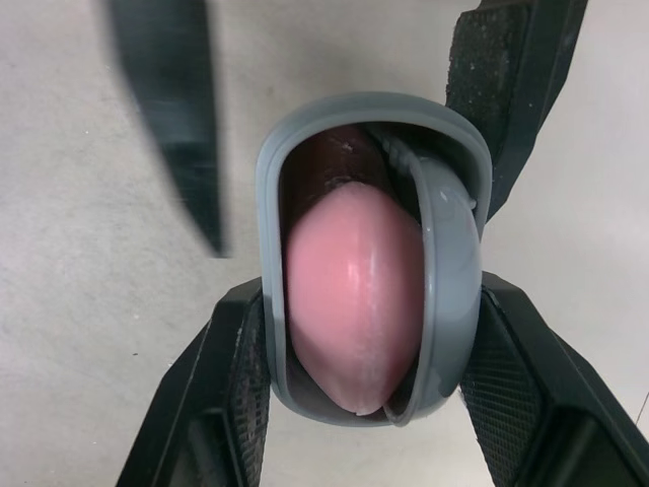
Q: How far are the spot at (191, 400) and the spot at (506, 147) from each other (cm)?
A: 7.1 cm
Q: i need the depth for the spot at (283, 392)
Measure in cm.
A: 7.8 cm
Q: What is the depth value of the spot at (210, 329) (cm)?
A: 6.9 cm
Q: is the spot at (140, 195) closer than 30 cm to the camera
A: yes
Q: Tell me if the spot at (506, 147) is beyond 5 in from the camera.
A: no
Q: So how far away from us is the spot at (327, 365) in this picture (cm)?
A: 6.9 cm
